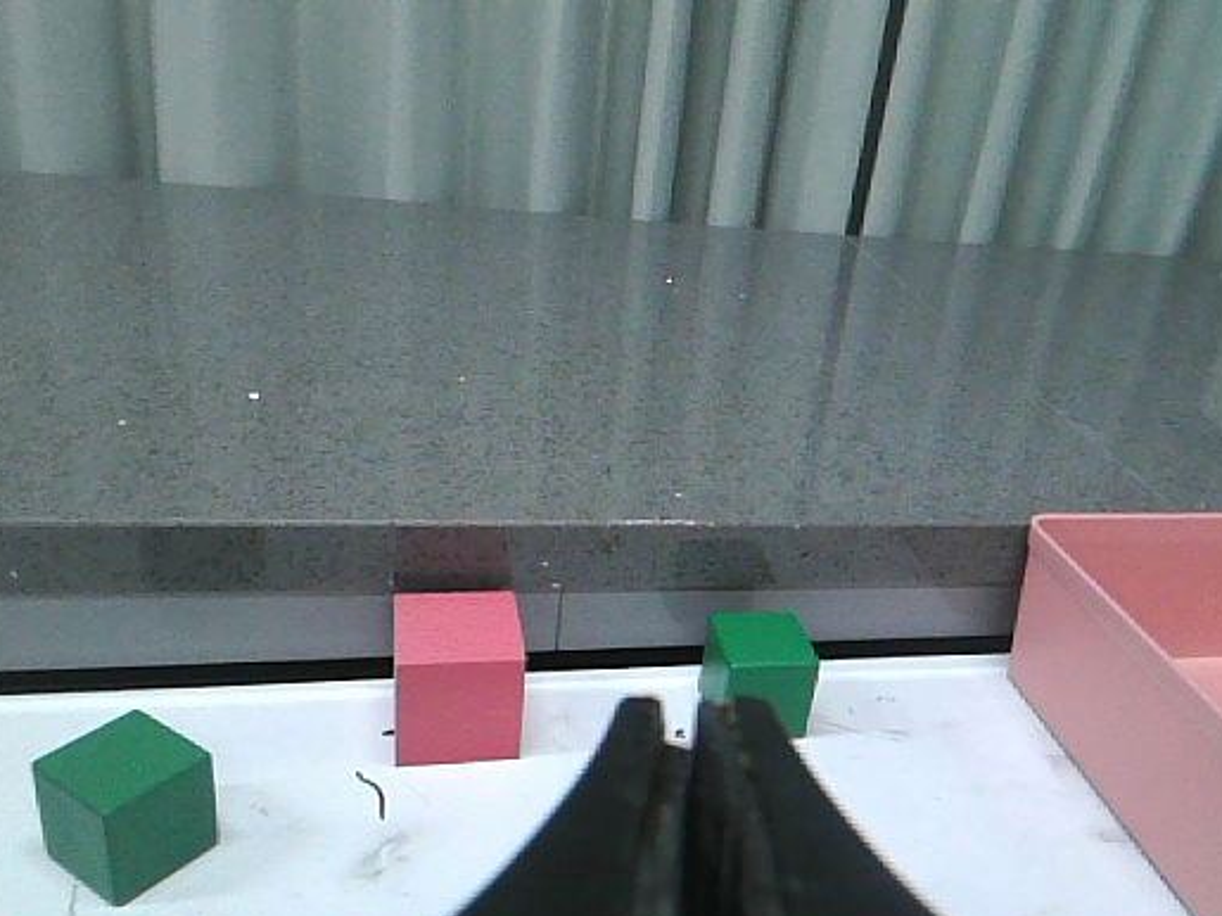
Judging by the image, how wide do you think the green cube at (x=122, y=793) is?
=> 2.9 in
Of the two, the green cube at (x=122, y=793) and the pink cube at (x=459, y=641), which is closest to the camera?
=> The green cube is closer to the camera.
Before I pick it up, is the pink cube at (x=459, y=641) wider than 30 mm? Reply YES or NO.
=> YES
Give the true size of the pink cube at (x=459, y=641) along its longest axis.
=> Maybe 3.2 in.
